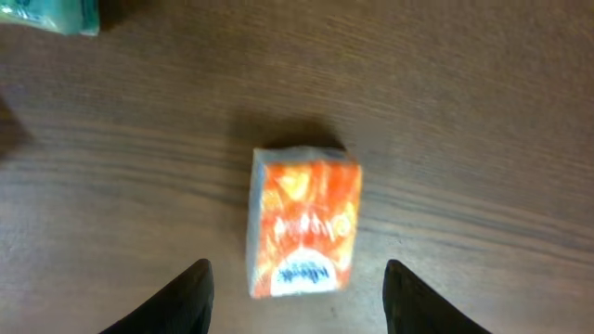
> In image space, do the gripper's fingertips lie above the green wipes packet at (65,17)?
no
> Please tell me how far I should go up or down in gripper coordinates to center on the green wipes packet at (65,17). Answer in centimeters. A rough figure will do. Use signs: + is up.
8
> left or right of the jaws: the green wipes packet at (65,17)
left
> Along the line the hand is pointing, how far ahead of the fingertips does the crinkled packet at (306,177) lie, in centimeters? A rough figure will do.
5
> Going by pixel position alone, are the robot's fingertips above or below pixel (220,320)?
above
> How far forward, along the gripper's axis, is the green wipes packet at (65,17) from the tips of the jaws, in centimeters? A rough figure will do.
5
